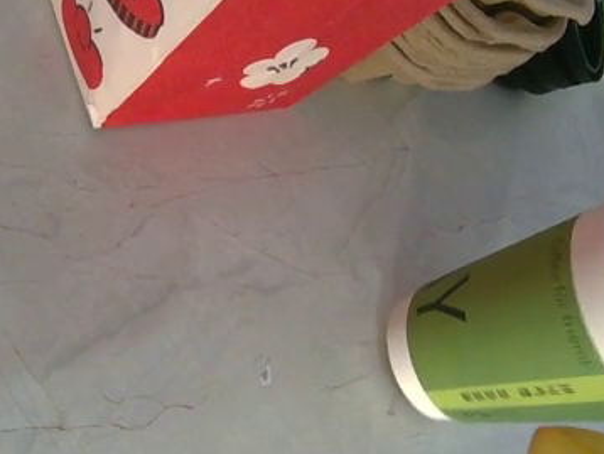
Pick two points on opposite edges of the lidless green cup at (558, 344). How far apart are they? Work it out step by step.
Actual span: about 7.0 cm
Edges: (511, 245), (594, 418)
Span in pixels = sqrt((594 - 511)^2 + (418 - 245)^2) = 192 px
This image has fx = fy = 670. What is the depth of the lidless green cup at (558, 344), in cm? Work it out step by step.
Depth = focal length * actual span / span in pixels = 670 * 7.0 / 192 = 24.4 cm
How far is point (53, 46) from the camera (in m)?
0.271
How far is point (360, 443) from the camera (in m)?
0.288
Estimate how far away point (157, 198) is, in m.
0.275
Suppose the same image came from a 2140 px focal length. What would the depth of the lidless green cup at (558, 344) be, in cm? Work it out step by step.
Depth = focal length * actual span / span in pixels = 2140 * 7.0 / 192 = 78.0 cm
